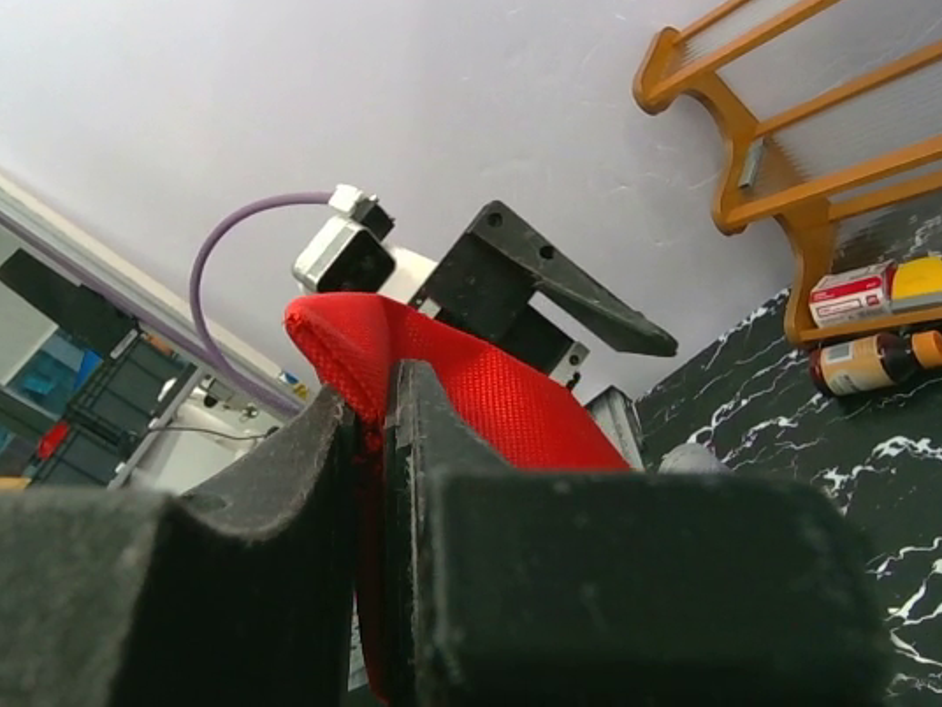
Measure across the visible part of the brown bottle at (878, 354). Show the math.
True size ≈ 4.3 cm
Endpoints: (874, 337), (886, 386)
Apparent size = √((886 − 874)² + (386 − 337)²) = 50 px
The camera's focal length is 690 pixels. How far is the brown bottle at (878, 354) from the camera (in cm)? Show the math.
Depth = focal length × true size ÷ apparent size = 690 × 4.3 ÷ 50 = 59.3 cm
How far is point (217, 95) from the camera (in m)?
0.747
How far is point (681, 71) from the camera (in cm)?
61.0
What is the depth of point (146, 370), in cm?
286.5
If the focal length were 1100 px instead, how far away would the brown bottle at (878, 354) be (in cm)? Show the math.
Depth = focal length × true size ÷ apparent size = 1100 × 4.3 ÷ 50 = 94.6 cm
